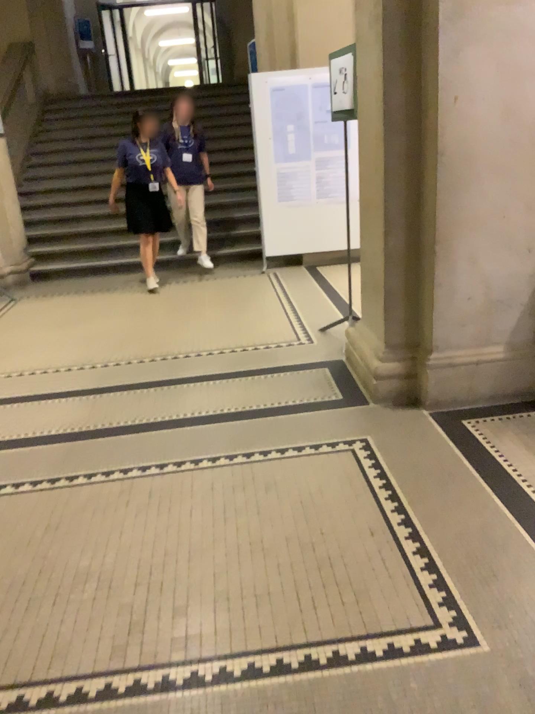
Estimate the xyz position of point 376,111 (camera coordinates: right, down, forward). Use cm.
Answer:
(55, -120, 302)

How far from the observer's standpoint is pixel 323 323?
14.9 feet

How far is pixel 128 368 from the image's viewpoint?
3975mm

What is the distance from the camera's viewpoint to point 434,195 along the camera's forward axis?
9.02 ft

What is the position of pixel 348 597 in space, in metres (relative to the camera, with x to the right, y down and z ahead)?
(0.26, 0.78, 1.89)

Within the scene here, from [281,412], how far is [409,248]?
1.08 metres

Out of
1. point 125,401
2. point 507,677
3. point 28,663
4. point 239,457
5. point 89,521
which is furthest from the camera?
point 125,401

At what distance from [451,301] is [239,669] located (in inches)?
77.0

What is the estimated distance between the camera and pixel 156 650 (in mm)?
1759

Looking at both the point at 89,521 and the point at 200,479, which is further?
the point at 200,479

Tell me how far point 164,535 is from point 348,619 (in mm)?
783

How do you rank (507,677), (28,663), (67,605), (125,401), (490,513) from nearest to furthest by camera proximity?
1. (507,677)
2. (28,663)
3. (67,605)
4. (490,513)
5. (125,401)

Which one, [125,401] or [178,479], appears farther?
[125,401]

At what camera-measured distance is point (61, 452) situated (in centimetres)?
294

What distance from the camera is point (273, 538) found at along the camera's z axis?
7.20ft

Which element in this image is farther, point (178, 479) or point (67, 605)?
point (178, 479)

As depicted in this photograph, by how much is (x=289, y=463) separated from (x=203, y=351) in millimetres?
1641

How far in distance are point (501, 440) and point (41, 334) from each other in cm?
356

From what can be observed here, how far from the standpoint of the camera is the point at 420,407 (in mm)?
3121

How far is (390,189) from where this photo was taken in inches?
117

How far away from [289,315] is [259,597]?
3061mm

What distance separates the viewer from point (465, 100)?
262 centimetres

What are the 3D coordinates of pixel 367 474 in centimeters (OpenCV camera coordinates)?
(43, 53, 255)
